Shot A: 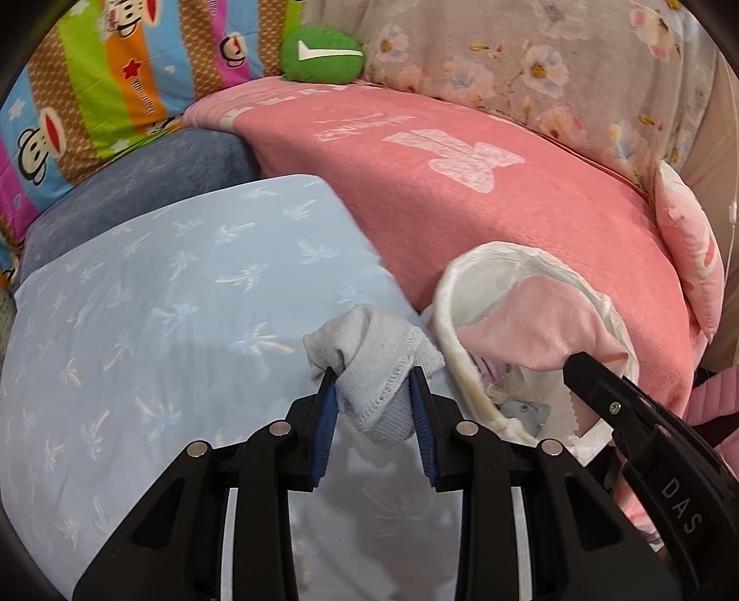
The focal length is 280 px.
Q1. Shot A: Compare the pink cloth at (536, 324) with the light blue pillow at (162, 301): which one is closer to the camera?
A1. pink cloth

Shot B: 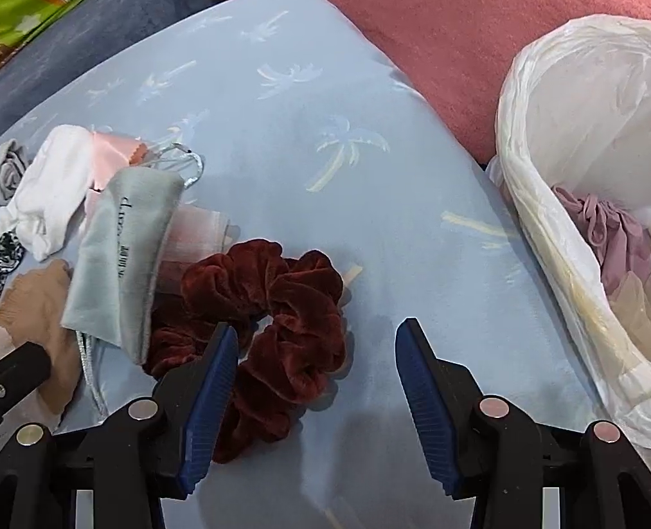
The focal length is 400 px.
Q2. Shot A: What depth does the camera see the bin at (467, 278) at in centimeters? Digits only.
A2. 31.2

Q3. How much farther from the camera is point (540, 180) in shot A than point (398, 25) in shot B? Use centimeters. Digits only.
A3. 10.4

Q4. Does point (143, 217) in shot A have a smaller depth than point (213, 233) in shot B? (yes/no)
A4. no

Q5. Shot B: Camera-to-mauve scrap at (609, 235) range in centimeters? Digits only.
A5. 29.0

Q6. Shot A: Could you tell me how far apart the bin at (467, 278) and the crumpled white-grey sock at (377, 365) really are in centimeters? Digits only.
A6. 23.6

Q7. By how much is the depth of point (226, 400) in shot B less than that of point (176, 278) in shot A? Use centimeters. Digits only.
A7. 16.1

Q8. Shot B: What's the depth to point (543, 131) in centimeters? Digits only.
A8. 20.6

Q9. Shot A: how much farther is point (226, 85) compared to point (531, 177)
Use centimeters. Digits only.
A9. 26.5

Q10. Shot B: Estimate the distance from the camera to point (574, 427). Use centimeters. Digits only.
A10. 10.8

